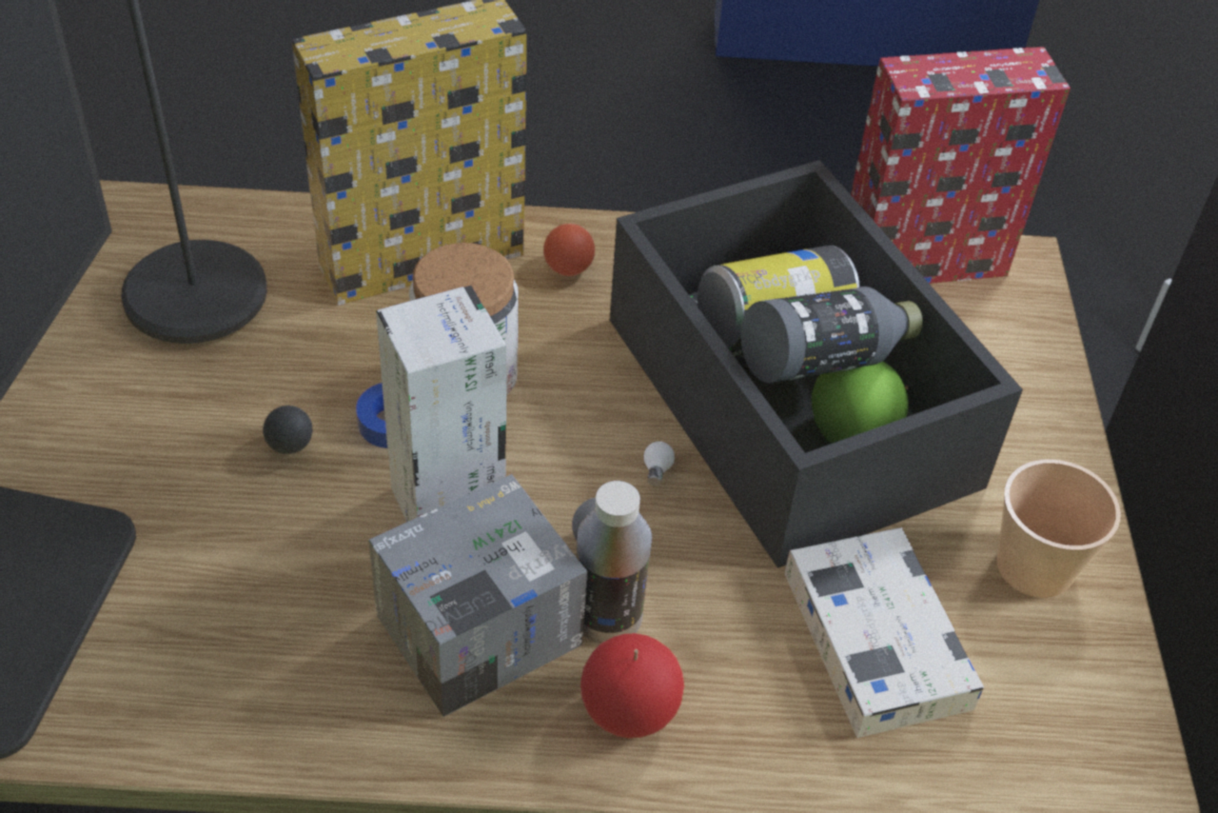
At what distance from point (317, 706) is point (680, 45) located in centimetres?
215.7

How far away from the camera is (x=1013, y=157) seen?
4.327 ft

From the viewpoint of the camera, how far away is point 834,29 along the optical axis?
9.588 feet

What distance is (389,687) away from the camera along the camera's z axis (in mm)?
1099

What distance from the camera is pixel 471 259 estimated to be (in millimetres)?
1232

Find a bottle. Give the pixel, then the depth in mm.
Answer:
(824, 332), 1157 mm

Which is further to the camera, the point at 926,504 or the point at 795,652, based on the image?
the point at 926,504

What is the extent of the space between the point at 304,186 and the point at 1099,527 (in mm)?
1812

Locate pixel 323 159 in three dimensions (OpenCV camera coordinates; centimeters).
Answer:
(-23.2, -20.1, 123.8)

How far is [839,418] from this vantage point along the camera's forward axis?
1.221m

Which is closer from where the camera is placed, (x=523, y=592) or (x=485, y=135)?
(x=523, y=592)

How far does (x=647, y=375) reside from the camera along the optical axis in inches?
51.94

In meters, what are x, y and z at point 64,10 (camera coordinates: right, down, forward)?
(-1.064, -0.772, 2.974)

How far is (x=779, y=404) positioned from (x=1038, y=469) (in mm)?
231

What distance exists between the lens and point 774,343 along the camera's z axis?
1.158 m

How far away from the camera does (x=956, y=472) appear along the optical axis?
1211mm

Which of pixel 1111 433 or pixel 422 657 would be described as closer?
pixel 422 657

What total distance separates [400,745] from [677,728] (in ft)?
0.646
